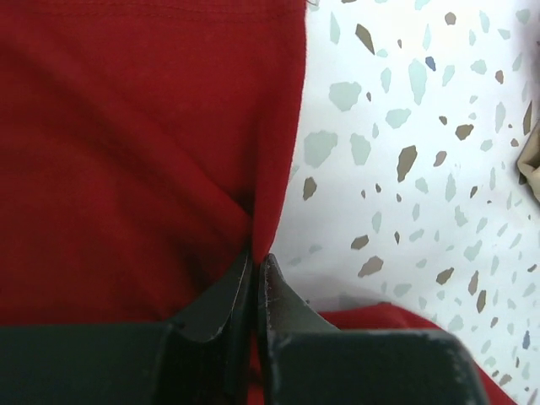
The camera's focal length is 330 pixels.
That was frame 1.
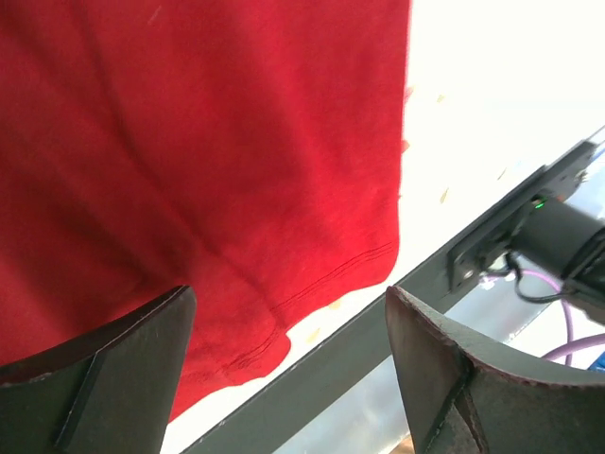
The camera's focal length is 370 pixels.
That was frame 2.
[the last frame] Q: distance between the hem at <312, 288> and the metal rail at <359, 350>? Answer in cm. A straight line from the hem at <312, 288> to the metal rail at <359, 350> would be 13.7 cm long.
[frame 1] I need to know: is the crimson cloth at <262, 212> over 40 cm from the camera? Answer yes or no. No
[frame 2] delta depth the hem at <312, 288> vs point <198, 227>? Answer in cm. Subtracting the depth of point <198, 227> from that of the hem at <312, 288> gives 7.6 cm.
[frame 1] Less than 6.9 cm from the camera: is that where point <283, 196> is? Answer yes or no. No
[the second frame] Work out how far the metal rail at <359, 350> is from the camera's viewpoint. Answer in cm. The z-distance from the camera to the metal rail at <359, 350> is 33.3 cm.
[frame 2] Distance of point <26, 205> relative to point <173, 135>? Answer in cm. The Euclidean distance from point <173, 135> to point <26, 205> measures 4.9 cm.
